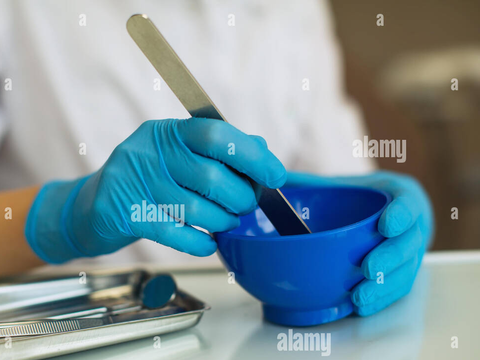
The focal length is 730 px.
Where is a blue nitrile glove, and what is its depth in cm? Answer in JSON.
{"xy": [155, 184], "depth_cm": 43.6}
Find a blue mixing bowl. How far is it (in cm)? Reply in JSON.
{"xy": [306, 257], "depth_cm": 40.0}
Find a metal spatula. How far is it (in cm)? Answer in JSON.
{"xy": [205, 111], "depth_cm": 41.4}
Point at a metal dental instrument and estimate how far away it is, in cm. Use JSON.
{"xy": [147, 296], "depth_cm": 45.6}
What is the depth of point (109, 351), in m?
0.419
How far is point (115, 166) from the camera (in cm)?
43.6
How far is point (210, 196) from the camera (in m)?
0.420
